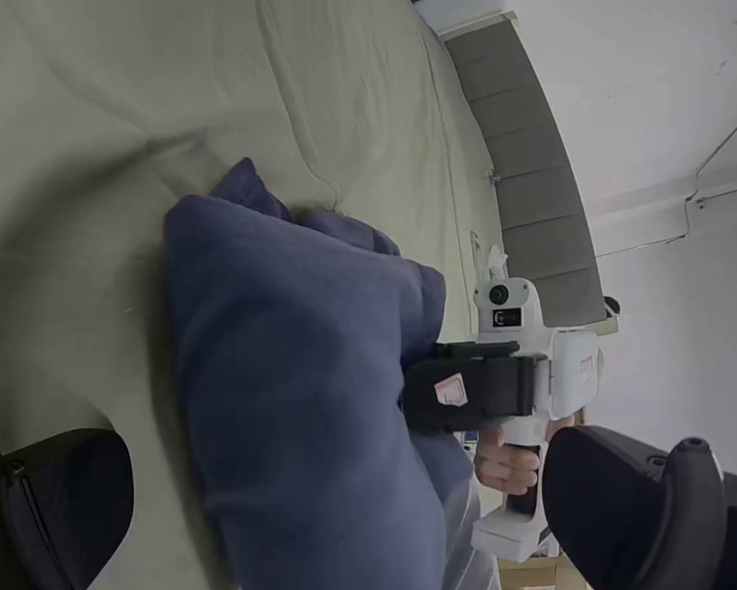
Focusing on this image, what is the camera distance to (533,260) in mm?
1017

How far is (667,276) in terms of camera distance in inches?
102.40

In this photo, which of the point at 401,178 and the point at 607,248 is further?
the point at 607,248

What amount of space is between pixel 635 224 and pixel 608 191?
55.9cm

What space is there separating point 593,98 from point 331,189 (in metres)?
2.31

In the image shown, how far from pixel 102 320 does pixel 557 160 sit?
118.8 cm

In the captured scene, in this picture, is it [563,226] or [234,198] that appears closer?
[234,198]

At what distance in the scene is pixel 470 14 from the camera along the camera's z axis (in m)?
1.12

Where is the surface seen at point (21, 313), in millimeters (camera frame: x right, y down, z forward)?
(-84, 8, 64)

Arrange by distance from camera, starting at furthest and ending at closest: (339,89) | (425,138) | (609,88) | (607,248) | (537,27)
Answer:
(607,248) > (609,88) > (537,27) > (425,138) > (339,89)

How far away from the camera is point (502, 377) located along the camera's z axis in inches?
6.23

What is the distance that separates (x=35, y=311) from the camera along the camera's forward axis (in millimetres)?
67

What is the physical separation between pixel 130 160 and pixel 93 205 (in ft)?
0.07

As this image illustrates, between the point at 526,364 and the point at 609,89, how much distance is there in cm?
232.9

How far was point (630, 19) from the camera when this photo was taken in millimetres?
1065

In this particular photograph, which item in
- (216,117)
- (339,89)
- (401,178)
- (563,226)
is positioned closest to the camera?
(216,117)

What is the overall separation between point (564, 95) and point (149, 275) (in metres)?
2.30

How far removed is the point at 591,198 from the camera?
253.5cm

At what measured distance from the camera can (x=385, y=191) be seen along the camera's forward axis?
0.31 metres

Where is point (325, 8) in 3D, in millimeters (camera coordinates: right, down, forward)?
(-33, -244, 251)

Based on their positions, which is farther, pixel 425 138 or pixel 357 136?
pixel 425 138

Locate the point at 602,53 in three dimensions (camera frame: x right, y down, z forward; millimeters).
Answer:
(1194, -1141, 1330)

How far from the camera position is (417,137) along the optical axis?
1.481ft
